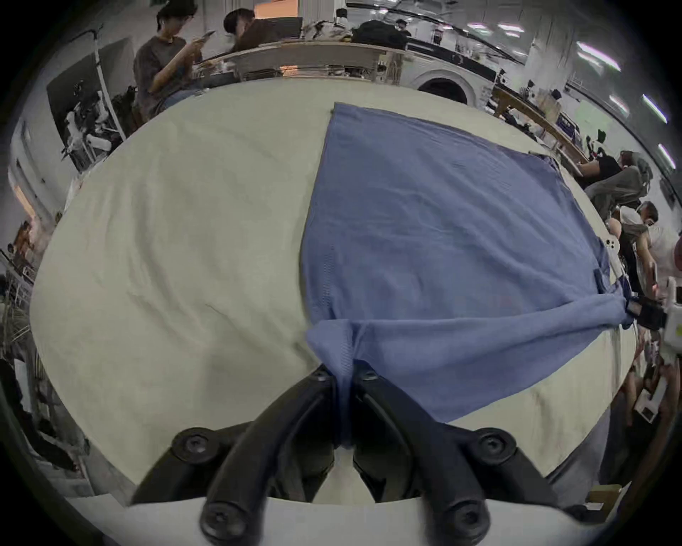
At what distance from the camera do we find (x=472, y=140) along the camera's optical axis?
11.18 inches

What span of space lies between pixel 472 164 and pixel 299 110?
29.1 cm

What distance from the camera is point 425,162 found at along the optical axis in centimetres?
21.2

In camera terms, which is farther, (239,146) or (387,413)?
(239,146)

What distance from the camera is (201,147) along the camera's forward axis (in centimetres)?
20.4

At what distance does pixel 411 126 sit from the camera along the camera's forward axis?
0.874 feet

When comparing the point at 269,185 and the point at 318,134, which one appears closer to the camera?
the point at 269,185

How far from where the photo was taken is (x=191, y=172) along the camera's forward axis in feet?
0.582

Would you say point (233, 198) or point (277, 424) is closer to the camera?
point (277, 424)

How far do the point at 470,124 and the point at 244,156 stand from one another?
0.539 m

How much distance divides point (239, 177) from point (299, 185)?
66mm

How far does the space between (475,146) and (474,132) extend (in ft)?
0.404

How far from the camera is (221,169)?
0.582 ft

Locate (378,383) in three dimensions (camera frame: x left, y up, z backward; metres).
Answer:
(-0.017, -0.049, -0.081)

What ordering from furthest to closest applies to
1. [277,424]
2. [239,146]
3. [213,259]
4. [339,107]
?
[339,107] > [239,146] > [213,259] > [277,424]

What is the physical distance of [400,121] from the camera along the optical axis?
10.73 inches

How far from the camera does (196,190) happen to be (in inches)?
6.44

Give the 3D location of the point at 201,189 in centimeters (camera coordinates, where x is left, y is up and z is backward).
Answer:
(14.3, 8.7, -16.4)

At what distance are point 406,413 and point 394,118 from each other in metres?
0.392

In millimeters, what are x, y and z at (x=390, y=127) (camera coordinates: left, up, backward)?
(-75, 222, -250)

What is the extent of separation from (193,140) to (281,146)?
0.175m

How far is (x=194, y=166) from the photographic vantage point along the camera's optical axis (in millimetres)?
183

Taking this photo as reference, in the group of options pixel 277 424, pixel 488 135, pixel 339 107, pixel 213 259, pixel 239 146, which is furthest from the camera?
pixel 488 135
